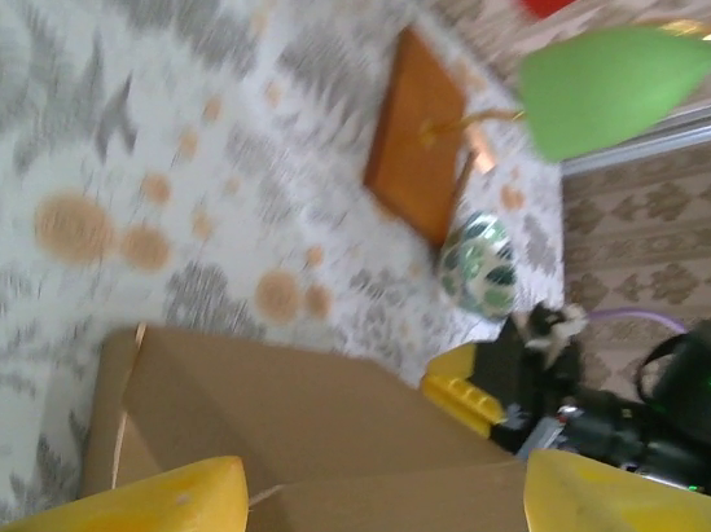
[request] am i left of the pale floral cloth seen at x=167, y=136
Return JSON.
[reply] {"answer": false}
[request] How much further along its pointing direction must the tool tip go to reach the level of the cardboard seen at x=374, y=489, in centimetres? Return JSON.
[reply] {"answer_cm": 8.0}
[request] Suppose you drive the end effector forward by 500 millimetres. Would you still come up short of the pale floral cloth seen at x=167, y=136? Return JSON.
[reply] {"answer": false}
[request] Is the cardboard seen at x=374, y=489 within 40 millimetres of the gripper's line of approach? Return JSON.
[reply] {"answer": false}
